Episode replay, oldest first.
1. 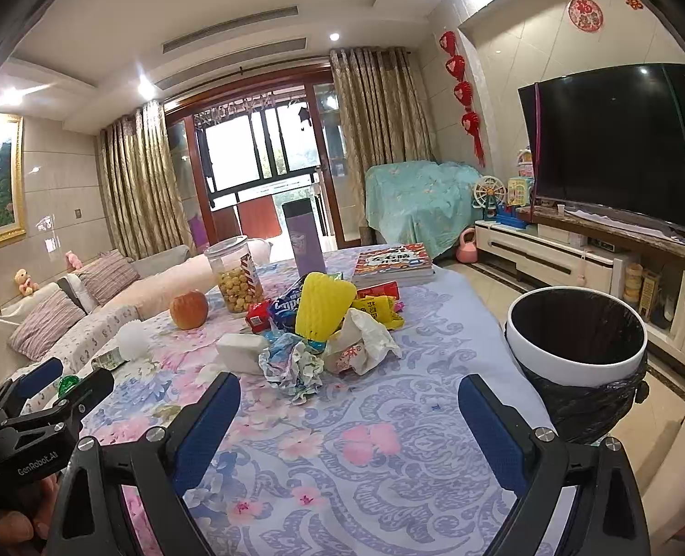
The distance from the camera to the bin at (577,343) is 28.4 cm.
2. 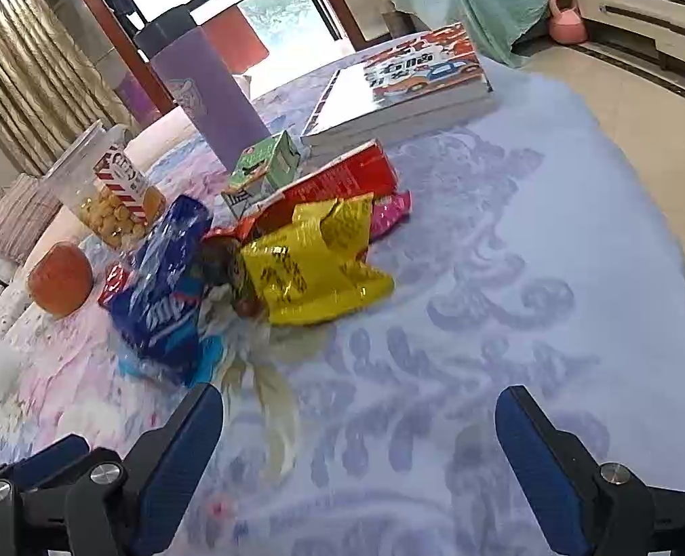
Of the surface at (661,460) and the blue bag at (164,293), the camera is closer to the surface at (661,460).
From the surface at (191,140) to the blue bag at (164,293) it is 53.3 cm.
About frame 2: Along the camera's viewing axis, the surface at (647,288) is 12.2 cm out.
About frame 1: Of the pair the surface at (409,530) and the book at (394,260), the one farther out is the book at (394,260).
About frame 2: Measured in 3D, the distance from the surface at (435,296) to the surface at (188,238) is 13.9 cm.
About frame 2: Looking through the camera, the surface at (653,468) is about 8.5 cm away.
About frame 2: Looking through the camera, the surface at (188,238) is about 22.4 cm away.
